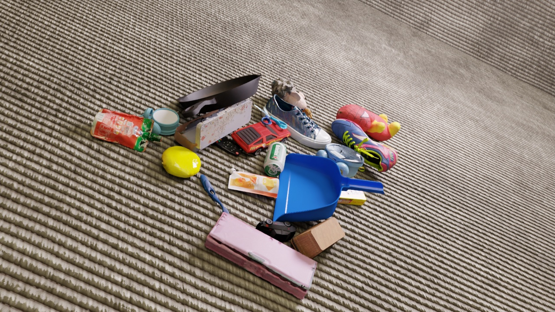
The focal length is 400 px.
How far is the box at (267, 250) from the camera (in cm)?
82.5
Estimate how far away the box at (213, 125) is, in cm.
104.0
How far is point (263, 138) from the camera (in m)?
1.09
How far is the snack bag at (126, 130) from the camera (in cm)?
93.8
